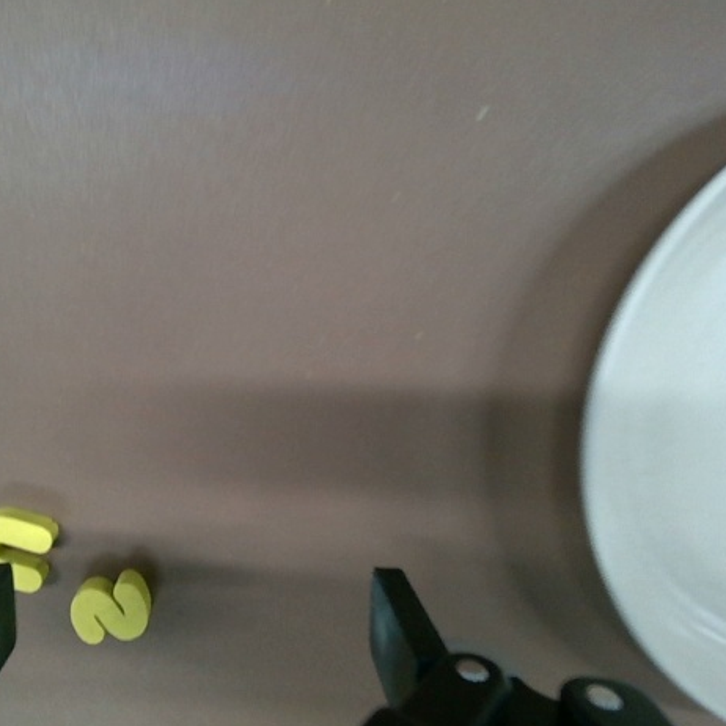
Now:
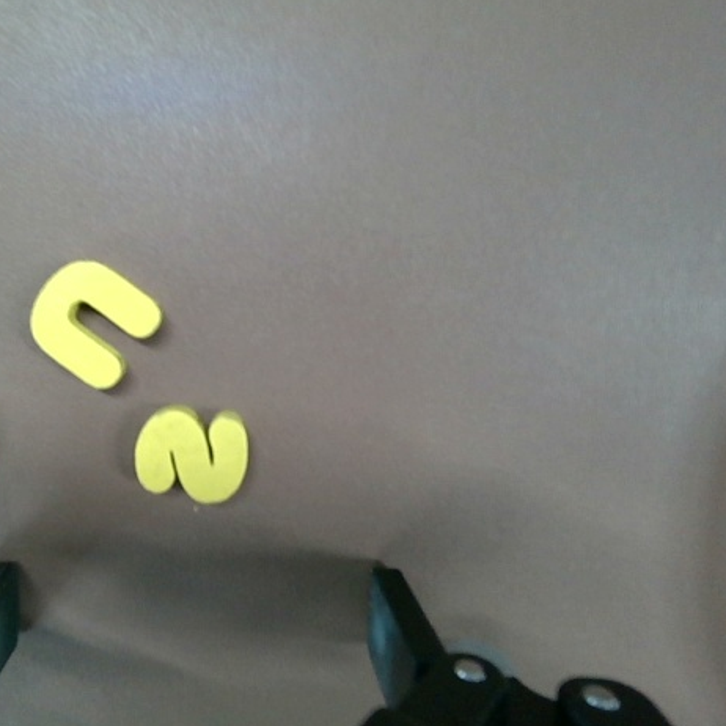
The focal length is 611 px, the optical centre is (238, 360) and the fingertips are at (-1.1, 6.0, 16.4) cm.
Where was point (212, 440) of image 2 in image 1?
[118, 599]
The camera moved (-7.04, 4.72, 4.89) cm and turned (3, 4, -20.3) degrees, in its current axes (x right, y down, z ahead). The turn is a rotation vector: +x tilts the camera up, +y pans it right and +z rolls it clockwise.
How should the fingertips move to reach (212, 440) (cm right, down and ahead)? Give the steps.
Same point in image 1: (118, 599)
Lens distortion: small
With the camera's turn undone = (118, 599) rotated by (-3, -4, 20.3) degrees = (-14, 574)
Disparity in x = -14 − 212 = -226 px
Pixels from centre = -14 − 238 = -252 px
Depth = (focal length × move right − pixels from centre × move ahead) / disparity = (611 × (-7.04) − (-252) × 4.89) / (-226) = (-4301.44 − (-1232.28)) / (-226) = -3069.16 / (-226) = 13.6 cm
Right of the camera = (x − centre x) × depth / focal length = (212 − 238) × 13.6 / 611 = -0.6 cm
Down from the camera = (y − centre y) × depth / focal length = (440 − 360) × 13.6 / 611 = 1.8 cm
From the fingertips = (right, down, depth) − fingertips = (-0.6, 1.8, 13.6) − (-1.1, 6.0, 16.4) = (0.5, -4.2, -2.8) cm
Would the fingertips close on that exact spot? no
